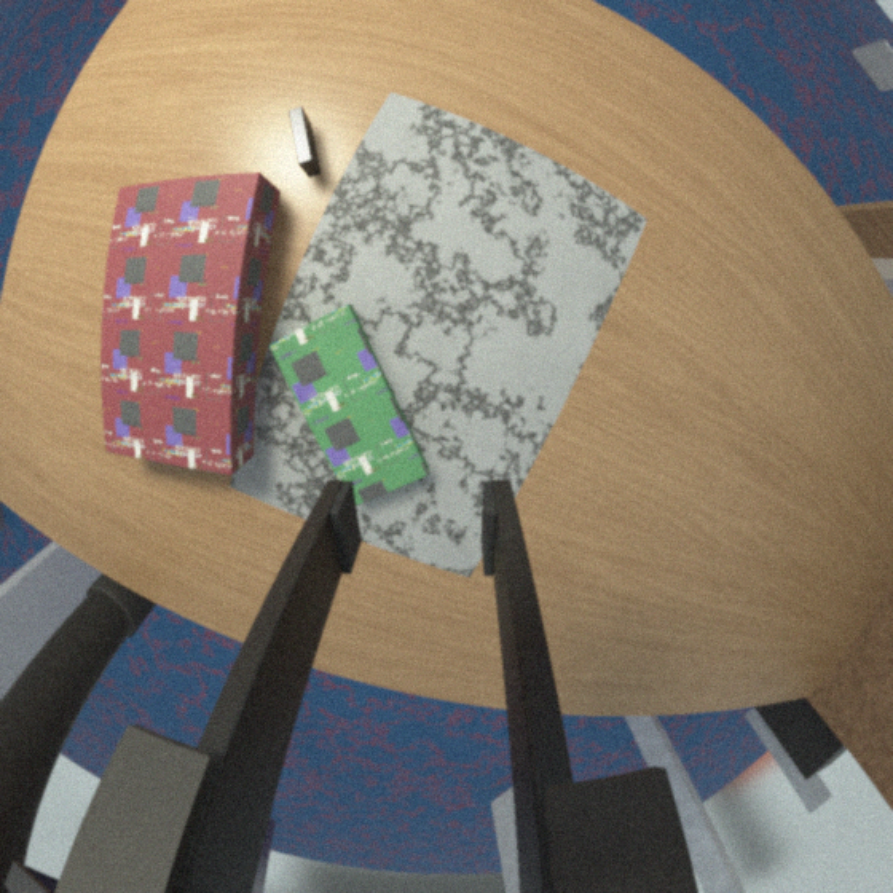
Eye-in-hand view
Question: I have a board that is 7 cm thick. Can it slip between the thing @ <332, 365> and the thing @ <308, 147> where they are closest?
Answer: Yes.

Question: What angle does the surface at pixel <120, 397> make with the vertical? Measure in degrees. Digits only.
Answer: 90

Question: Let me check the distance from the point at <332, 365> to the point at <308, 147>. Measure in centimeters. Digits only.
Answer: 18

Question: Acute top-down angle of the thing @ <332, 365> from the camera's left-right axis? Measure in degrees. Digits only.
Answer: 67

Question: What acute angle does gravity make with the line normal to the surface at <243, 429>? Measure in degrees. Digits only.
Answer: 90

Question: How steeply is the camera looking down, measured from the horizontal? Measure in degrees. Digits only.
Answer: 72

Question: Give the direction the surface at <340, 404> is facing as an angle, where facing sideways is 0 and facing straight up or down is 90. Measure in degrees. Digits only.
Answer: 90

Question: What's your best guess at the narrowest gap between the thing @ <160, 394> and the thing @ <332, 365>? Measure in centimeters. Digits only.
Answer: 2

